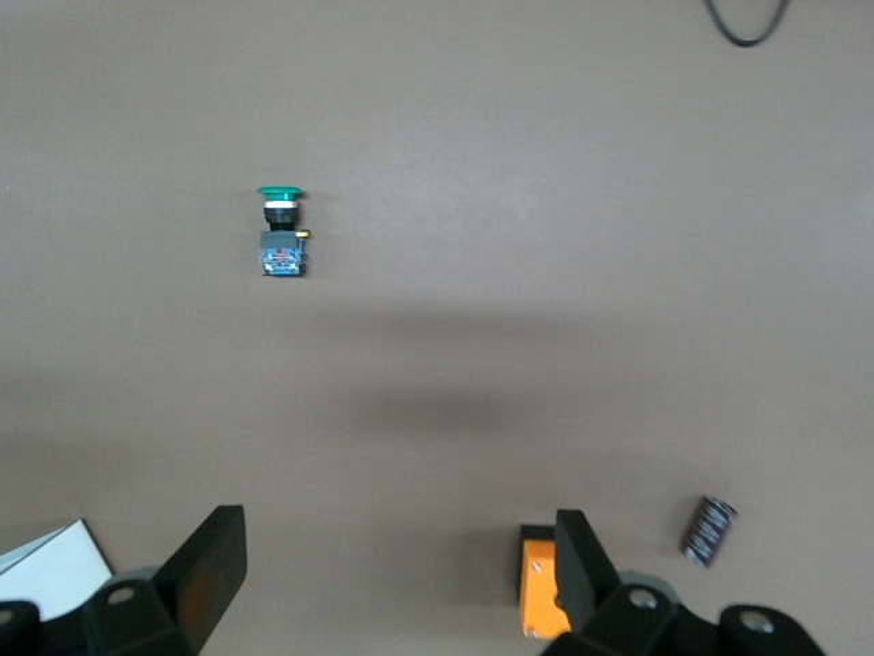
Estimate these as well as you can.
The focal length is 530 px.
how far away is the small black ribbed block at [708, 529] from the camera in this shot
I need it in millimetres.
508
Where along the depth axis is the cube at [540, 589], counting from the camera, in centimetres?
47.7
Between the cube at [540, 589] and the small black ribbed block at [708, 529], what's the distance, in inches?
7.0
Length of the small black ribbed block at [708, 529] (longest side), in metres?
0.066
